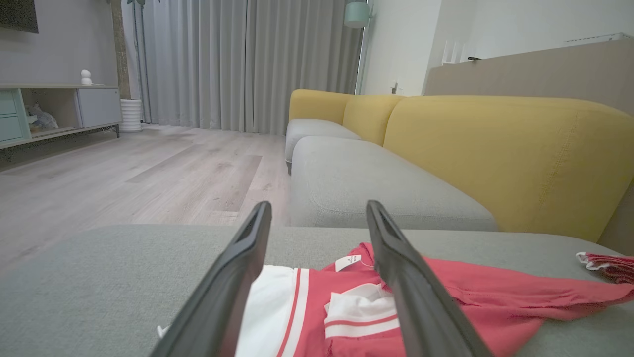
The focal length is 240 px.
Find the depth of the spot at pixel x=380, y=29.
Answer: 103.5 in
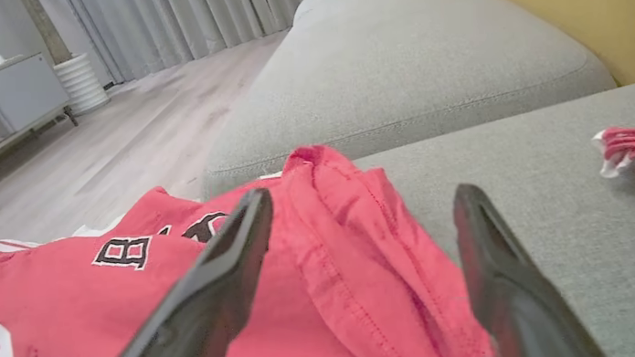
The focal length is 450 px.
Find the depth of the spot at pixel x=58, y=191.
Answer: 74.8 in
